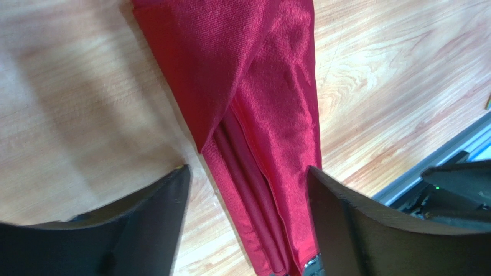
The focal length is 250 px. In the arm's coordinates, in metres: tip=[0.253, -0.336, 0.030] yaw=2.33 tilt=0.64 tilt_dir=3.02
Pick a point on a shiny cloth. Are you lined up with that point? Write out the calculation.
Shiny cloth: at (232, 45)
Going straight down, the gripper lands at: (237, 161)
Error right in the image ≈ -0.009 m
Error up in the image ≈ 0.072 m
Image right, in the arm's axes = (cos(yaw), sin(yaw)) = (cos(2.33), sin(2.33)) = (-0.688, 0.725)
Image up, in the arm's axes = (-sin(yaw), cos(yaw)) = (-0.725, -0.688)
Move = error right × image right + error up × image up = -0.009 × (-0.688, 0.725) + 0.072 × (-0.725, -0.688) = (-0.046, -0.056) m
Target = tip + move = (0.253, -0.336) + (-0.046, -0.056) = (0.207, -0.392) m
Distance to move = √((-0.046)² + (-0.056)²) = 0.072 m
Lined up (within 0.02 m)? 0.072 ≥ 0.02, so no
